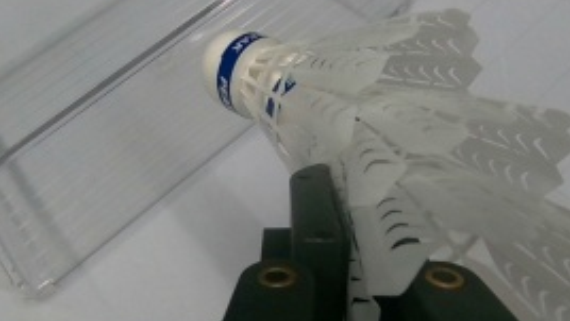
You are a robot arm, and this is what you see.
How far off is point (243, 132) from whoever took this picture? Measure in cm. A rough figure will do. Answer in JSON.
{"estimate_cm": 24}
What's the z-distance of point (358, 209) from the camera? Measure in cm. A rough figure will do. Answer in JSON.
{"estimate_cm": 9}
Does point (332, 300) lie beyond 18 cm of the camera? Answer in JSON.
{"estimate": false}
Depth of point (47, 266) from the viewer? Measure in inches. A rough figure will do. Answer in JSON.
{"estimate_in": 8}
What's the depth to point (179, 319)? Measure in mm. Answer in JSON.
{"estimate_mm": 190}
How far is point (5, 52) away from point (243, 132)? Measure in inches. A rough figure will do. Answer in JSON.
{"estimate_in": 7}
